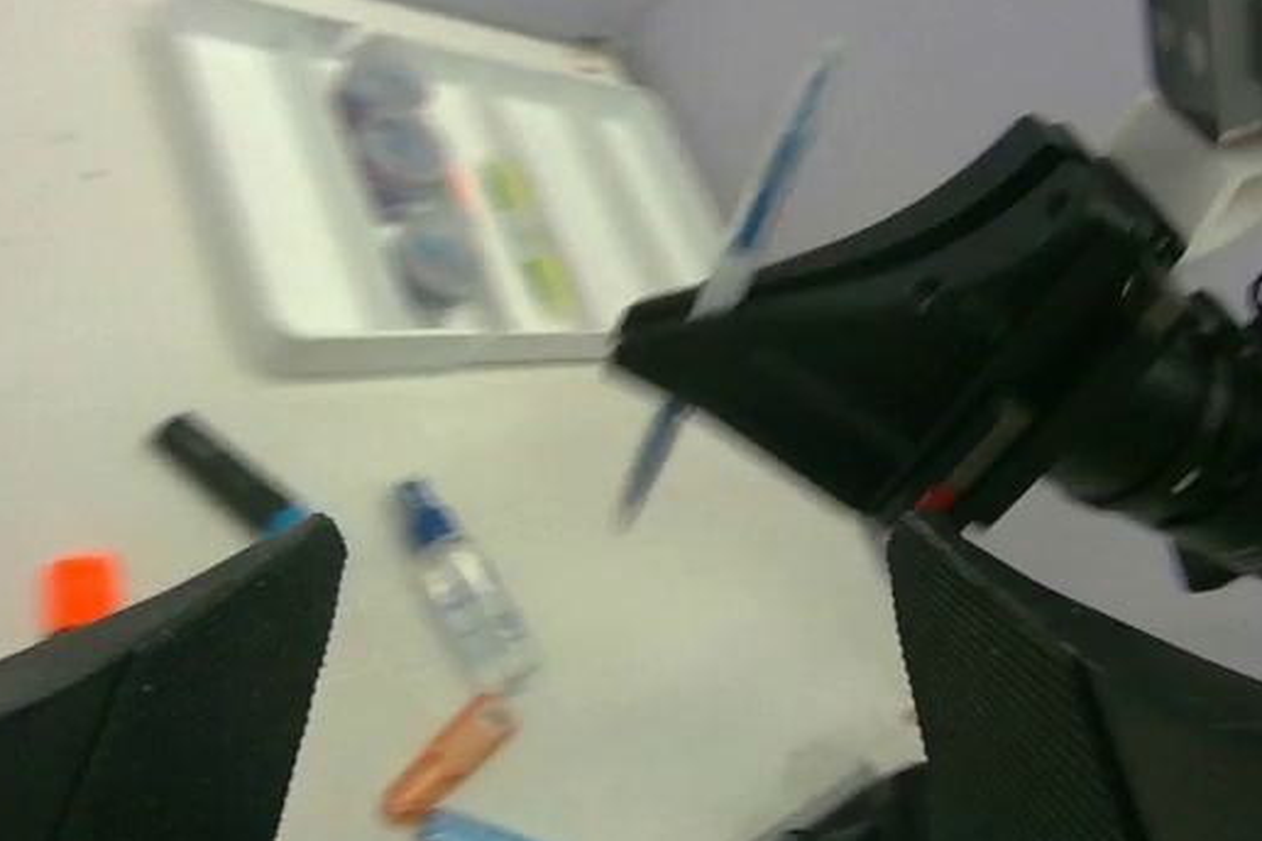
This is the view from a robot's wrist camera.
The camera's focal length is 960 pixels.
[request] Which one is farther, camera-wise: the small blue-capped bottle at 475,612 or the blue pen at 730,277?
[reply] small blue-capped bottle
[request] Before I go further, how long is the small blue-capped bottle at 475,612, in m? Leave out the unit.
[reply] 0.134
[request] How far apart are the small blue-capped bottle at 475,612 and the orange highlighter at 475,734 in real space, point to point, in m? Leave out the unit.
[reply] 0.072
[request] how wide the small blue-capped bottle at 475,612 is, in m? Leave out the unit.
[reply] 0.042
